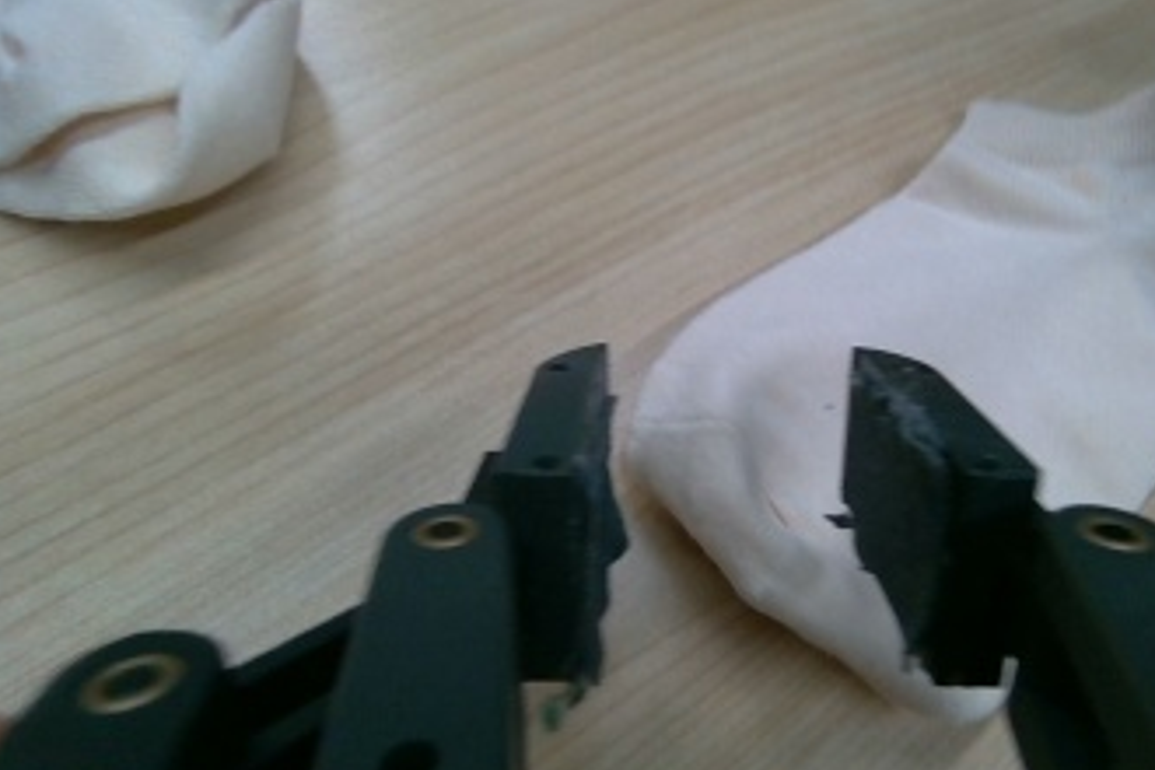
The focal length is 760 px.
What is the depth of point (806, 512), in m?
0.111
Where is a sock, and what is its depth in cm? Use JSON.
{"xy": [1083, 267], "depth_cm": 16.9}
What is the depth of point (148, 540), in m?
0.113
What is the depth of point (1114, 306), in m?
0.166
